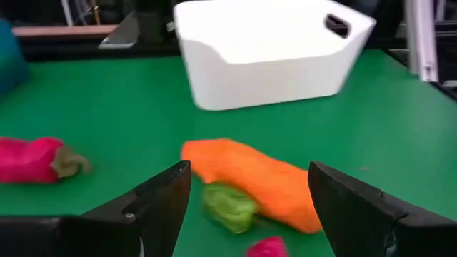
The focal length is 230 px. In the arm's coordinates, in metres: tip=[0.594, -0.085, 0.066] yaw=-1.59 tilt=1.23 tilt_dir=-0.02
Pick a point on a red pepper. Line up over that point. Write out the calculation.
Red pepper: at (37, 161)
Where the gripper would land: (247, 228)
Gap right in the picture ≈ -0.151 m
Gap up in the picture ≈ 0.042 m
Picture right, in the arm's axes = (cos(yaw), sin(yaw)) = (cos(-1.59), sin(-1.59)) = (-0.019, -1.000)
Picture up, in the arm's axes = (-sin(yaw), cos(yaw)) = (1.000, -0.019)
Move = gap right · picture right + gap up · picture up = -0.151 · (-0.019, -1.000) + 0.042 · (1.000, -0.019) = (0.045, 0.150) m
Target = tip + move = (0.594, -0.085) + (0.045, 0.150) = (0.639, 0.065) m
Length of the move = √(0.045² + 0.150²) = 0.157 m
Lined up already (within 0.02 m)? 0.157 ≥ 0.02, so no
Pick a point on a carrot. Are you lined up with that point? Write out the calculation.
Carrot: at (227, 163)
Where the gripper would land: (247, 228)
Gap right in the picture ≈ -0.013 m
Gap up in the picture ≈ 0.040 m
Picture right, in the arm's axes = (cos(yaw), sin(yaw)) = (cos(-1.59), sin(-1.59)) = (-0.019, -1.000)
Picture up, in the arm's axes = (-sin(yaw), cos(yaw)) = (1.000, -0.019)
Move = gap right · picture right + gap up · picture up = -0.013 · (-0.019, -1.000) + 0.040 · (1.000, -0.019) = (0.040, 0.012) m
Target = tip + move = (0.594, -0.085) + (0.040, 0.012) = (0.634, -0.073) m
Length of the move = √(0.040² + 0.012²) = 0.042 m
Lined up (within 0.02 m)? 0.042 ≥ 0.02, so no
